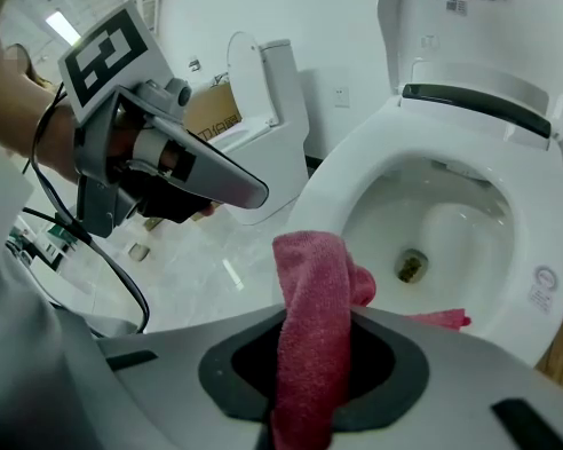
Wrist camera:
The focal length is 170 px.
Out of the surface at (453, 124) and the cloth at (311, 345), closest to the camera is the cloth at (311, 345).
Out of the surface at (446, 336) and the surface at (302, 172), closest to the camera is the surface at (446, 336).
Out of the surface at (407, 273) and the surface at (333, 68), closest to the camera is the surface at (407, 273).
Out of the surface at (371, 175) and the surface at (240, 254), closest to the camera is the surface at (371, 175).
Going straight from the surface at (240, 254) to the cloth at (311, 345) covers 819 millimeters.
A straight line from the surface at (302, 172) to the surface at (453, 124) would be 757 millimeters long.
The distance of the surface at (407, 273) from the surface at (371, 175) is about 335 millimeters.
